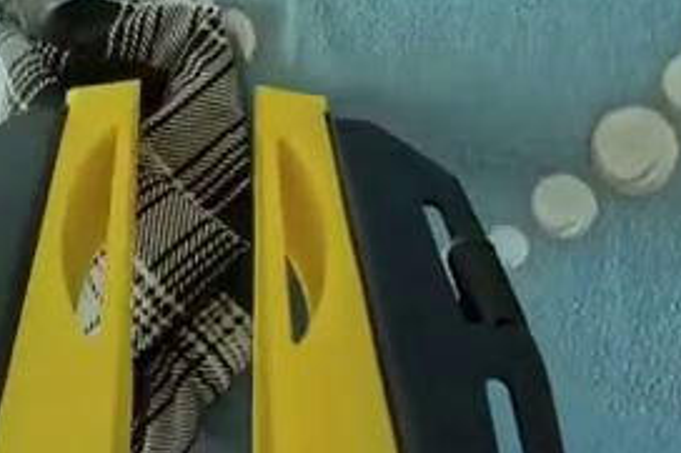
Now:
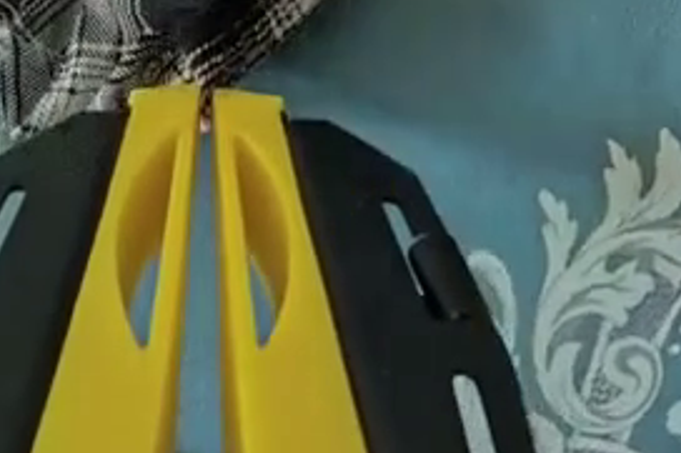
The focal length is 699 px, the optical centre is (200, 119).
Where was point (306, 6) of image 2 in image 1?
hidden
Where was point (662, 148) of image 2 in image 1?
out of view
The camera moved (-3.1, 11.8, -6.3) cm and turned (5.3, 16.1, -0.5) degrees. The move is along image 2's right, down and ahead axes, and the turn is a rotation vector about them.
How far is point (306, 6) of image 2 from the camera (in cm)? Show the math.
Match in image 1: hidden, so can't triangulate
Depth ≈ 22.1 cm
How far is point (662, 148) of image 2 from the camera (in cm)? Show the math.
Match in image 1: out of view, so can't triangulate
Depth ≈ 19.3 cm
